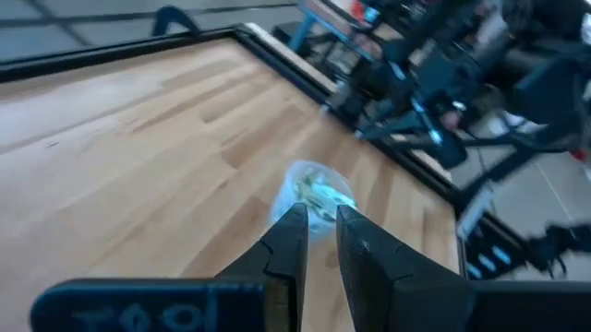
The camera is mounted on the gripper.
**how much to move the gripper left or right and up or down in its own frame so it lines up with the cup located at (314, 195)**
right 0.4 inches, down 4.3 inches

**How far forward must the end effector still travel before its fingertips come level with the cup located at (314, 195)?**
roughly 10.1 inches

